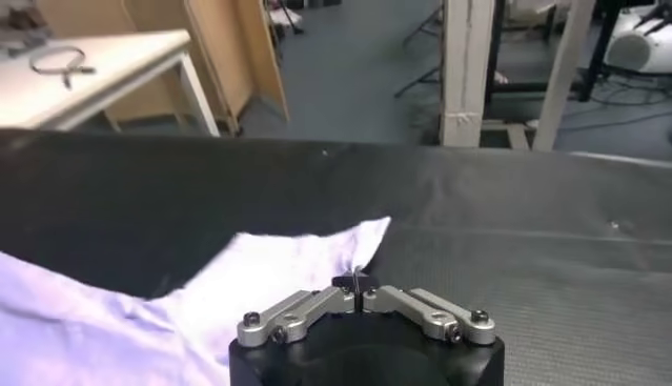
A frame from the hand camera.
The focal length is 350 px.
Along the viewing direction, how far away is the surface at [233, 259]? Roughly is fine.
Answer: Approx. 344 millimetres.
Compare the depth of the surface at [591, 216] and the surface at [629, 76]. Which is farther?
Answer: The surface at [629, 76].
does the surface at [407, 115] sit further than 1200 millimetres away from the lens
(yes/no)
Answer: Yes.
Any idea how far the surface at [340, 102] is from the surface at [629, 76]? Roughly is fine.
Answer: Approx. 1821 millimetres.
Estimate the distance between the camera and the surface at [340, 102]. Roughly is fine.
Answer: Approx. 2644 millimetres.
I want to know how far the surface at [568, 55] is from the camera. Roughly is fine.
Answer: Approx. 1077 millimetres.
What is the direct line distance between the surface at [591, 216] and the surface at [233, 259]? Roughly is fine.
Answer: Approx. 344 millimetres.
